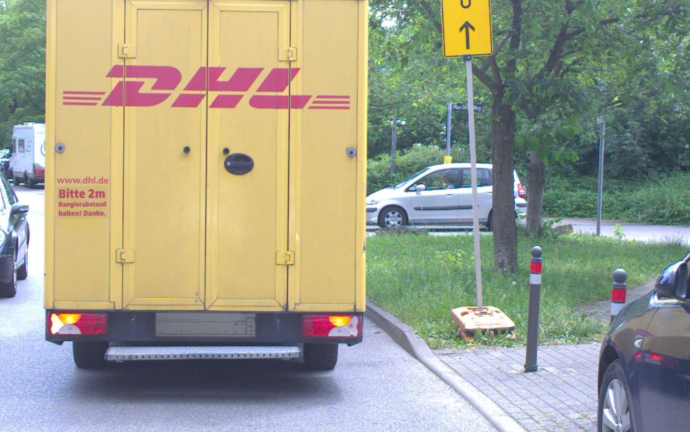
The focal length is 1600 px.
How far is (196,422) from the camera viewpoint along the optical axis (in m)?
9.46

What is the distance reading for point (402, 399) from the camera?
34.7ft

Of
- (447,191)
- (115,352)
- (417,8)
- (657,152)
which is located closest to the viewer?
(115,352)

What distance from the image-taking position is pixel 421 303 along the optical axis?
15.1 m

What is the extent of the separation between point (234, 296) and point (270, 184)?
29.3 inches

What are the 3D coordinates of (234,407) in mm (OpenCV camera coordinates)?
(-701, 1203, 10157)

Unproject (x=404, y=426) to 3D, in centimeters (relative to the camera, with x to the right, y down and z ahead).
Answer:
(35, 123, 943)

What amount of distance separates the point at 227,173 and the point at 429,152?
33885 mm

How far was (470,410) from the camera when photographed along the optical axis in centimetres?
1010

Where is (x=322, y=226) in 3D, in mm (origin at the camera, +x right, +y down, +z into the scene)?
(-140, 66, 10162)

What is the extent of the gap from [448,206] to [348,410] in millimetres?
25735

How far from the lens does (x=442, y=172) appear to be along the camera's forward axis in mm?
35789

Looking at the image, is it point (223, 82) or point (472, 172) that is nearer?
point (223, 82)

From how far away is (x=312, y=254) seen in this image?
10.2m

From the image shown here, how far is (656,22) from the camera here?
55.9 ft

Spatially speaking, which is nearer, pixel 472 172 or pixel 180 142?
pixel 180 142

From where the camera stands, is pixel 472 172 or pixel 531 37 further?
pixel 472 172

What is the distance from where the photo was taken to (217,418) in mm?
9703

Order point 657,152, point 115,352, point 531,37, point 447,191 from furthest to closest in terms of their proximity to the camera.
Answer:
point 657,152 → point 447,191 → point 531,37 → point 115,352

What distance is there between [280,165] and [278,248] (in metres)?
0.52

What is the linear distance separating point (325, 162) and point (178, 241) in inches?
41.4

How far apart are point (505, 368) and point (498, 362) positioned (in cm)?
44

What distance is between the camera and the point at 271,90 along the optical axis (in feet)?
33.2
